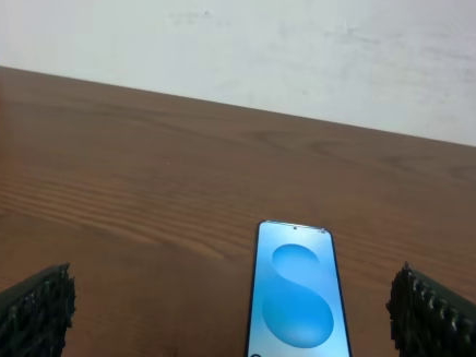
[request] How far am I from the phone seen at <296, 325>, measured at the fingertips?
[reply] About 197 mm
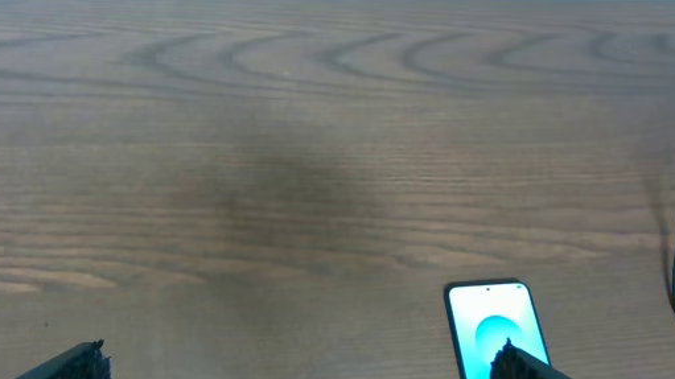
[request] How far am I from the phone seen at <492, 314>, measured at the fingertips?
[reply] About 316 mm
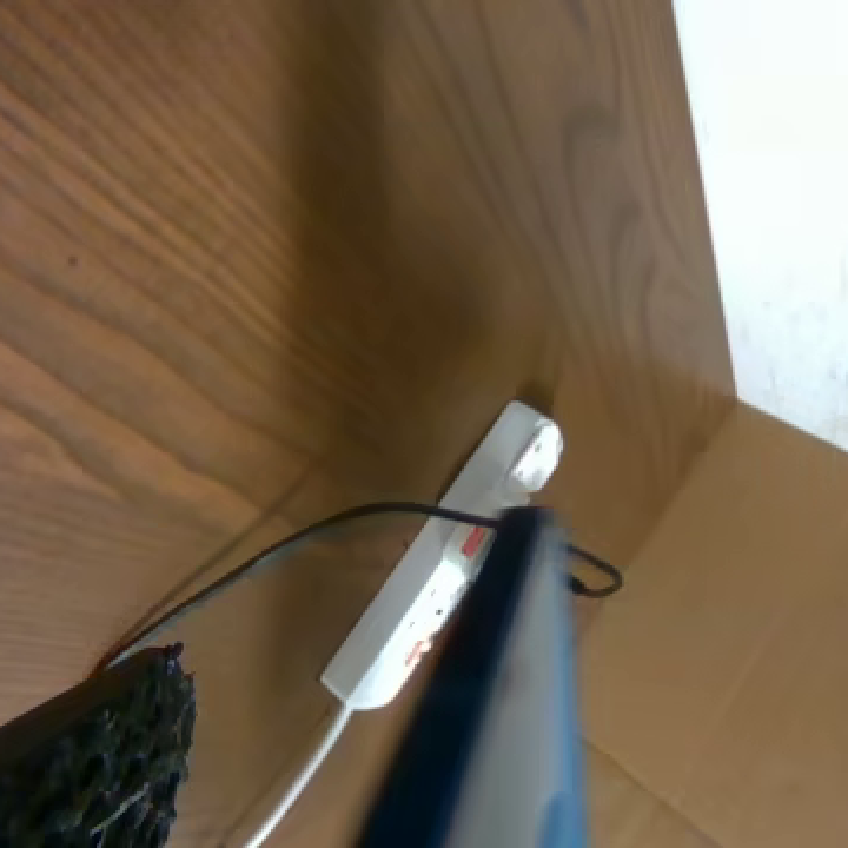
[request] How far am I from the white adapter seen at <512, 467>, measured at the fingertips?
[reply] About 362 mm
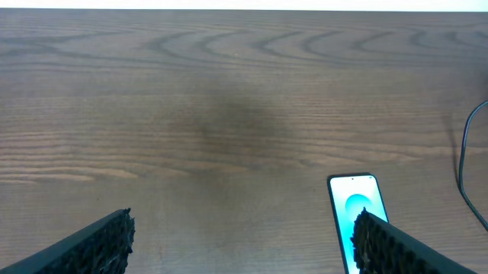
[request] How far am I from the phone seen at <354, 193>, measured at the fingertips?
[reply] About 315 mm
